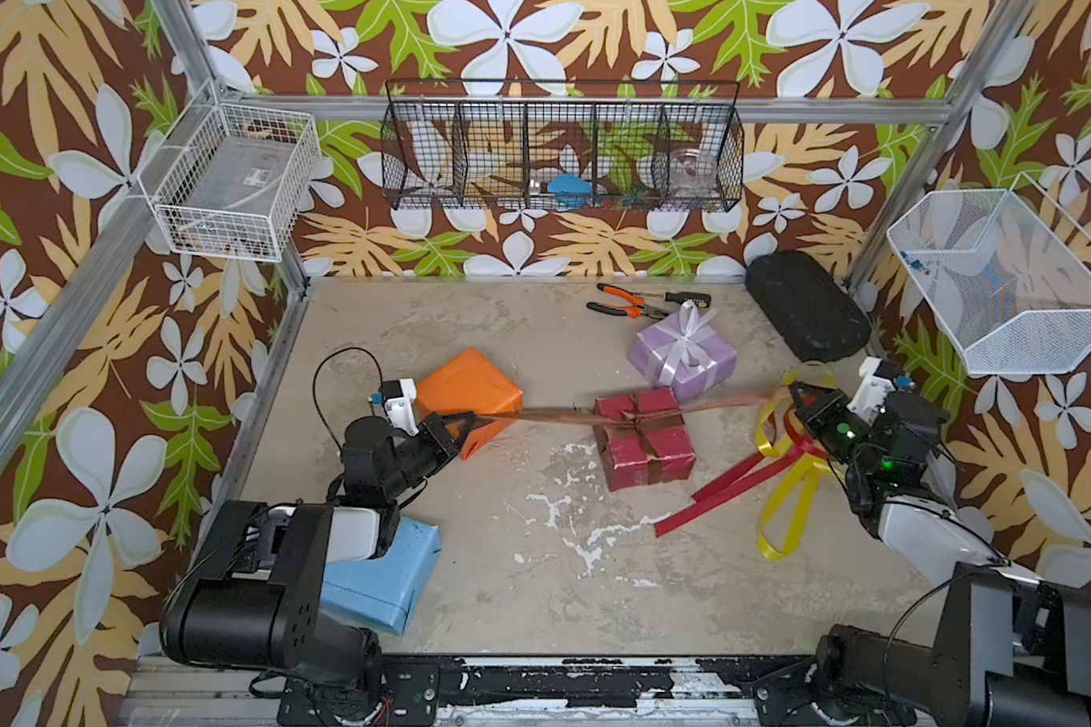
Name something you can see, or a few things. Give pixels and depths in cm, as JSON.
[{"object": "white mesh basket", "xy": [1021, 289], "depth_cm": 82.6}, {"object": "black oval case", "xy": [822, 320], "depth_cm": 108.9}, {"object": "orange handled pliers", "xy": [639, 309], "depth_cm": 116.0}]
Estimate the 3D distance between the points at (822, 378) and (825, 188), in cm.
35.7
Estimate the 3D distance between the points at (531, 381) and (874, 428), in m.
0.57
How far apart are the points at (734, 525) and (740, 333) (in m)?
0.40
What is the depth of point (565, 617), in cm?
82.1
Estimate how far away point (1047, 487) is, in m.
0.78
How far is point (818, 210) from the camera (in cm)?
113.9
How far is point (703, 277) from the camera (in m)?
1.27
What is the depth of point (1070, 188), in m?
0.75
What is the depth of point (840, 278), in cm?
126.6
